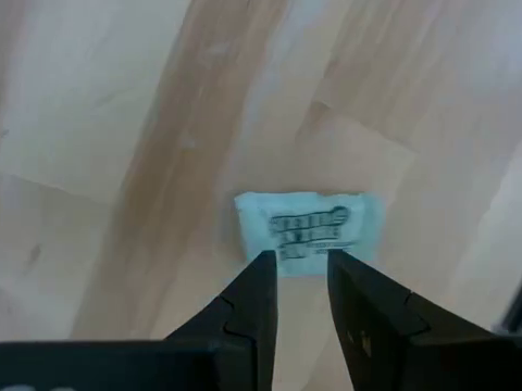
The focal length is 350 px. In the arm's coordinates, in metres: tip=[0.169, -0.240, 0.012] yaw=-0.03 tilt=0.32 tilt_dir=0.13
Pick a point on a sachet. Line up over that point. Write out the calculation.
Sachet: pixel (309, 226)
Going straight down, the gripper lands at: (276, 235)
Gap right in the image ≈ 0.013 m
Gap up in the image ≈ 0.002 m
Image right, in the arm's axes = (cos(yaw), sin(yaw)) = (cos(-0.03), sin(-0.03)) = (1.000, -0.030)
Image up, in the arm's axes = (-sin(yaw), cos(yaw)) = (0.030, 1.000)
Move = gap right × image right + gap up × image up = 0.013 × (1.000, -0.030) + 0.002 × (0.030, 1.000) = (0.013, 0.002) m
New position = tip + move = (0.169, -0.240) + (0.013, 0.002) = (0.182, -0.238) m
Length of the move = √(0.013² + 0.002²) = 0.013 m
Already lined up (within 0.02 m)? 0.013 < 0.02, so yes
